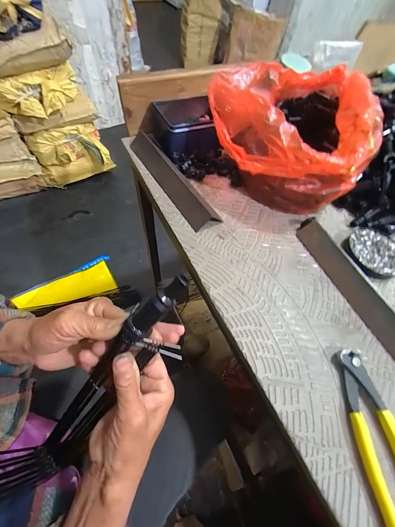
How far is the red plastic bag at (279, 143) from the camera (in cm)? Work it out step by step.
Opposite edges: (213, 124), (383, 124)
Physical size ≈ 28.9 cm
Size in the image = 383 - 213 = 170 px
Focal length ≈ 240 px
Depth = focal length × physical size / size in the image = 240 × 28.9 / 170 = 40.8 cm
